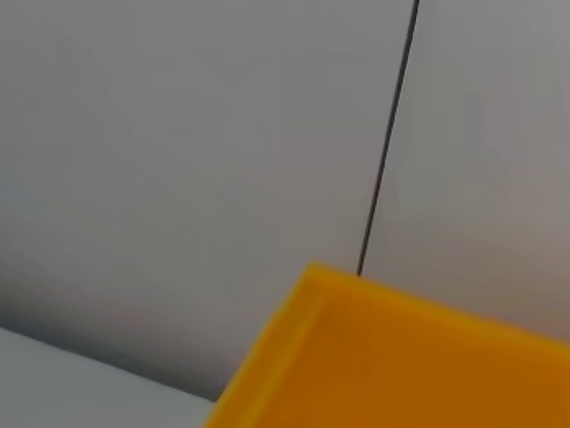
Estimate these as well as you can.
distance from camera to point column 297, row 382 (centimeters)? 29.5 cm
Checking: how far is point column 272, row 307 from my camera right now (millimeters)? 428 mm
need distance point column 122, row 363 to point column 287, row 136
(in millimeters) 154 mm
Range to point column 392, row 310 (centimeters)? 30.3 cm
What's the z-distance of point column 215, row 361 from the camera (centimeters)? 45.2 cm
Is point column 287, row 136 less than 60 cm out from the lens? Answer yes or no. yes
